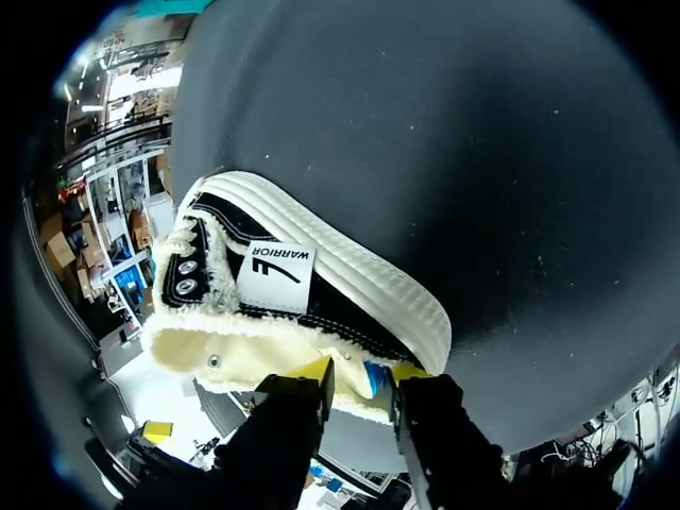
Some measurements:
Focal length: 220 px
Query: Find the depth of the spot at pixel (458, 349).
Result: Approx. 0.113 m
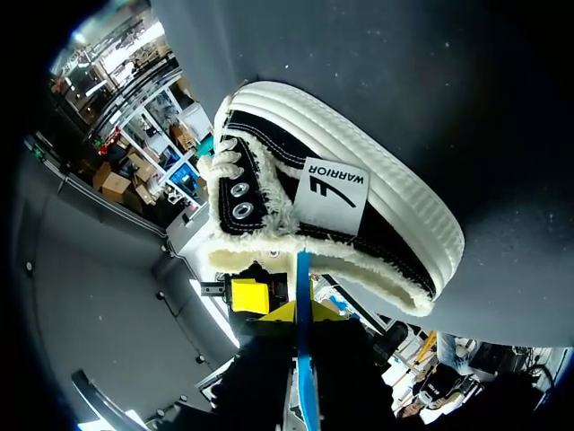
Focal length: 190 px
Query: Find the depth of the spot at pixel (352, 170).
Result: Approx. 0.091 m
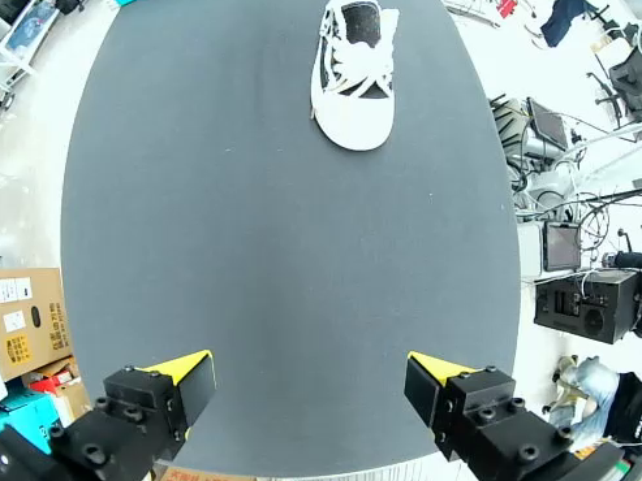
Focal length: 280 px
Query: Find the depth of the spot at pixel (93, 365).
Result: Approx. 0.280 m
